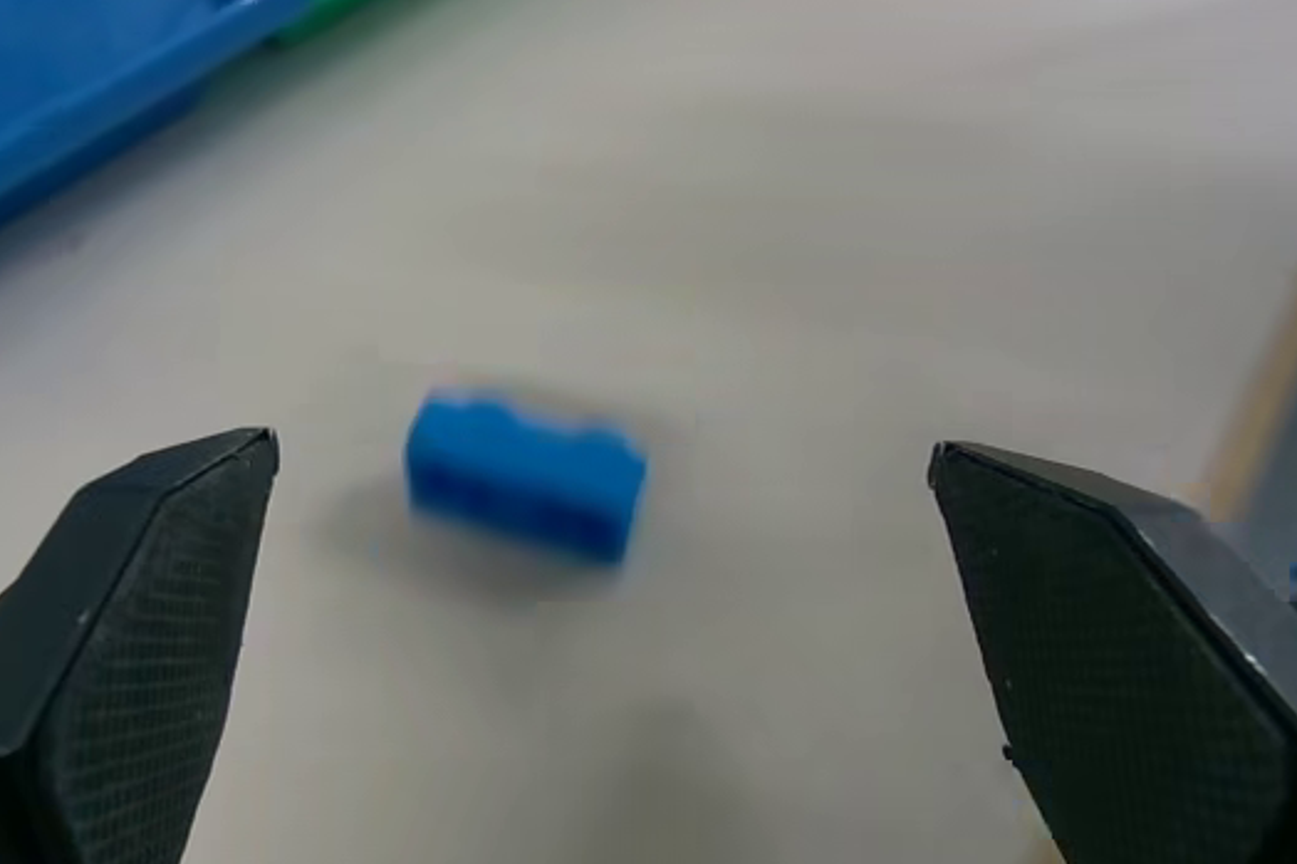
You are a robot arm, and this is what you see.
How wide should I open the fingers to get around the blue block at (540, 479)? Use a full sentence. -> The width of the blue block at (540, 479) is 0.018 metres.
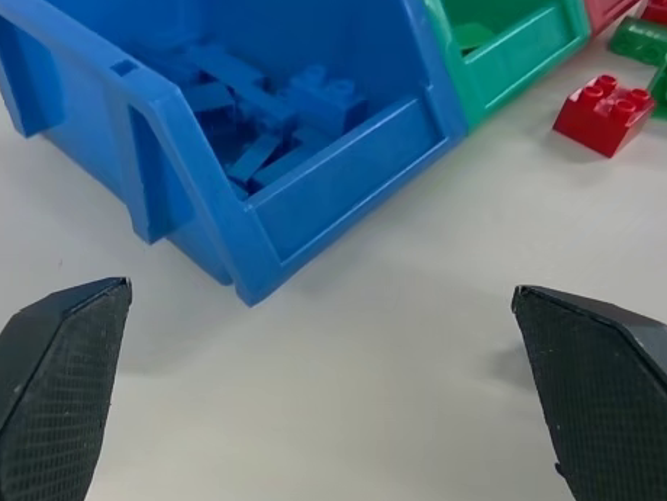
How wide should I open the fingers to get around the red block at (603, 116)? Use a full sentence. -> The width of the red block at (603, 116) is 0.035 metres.
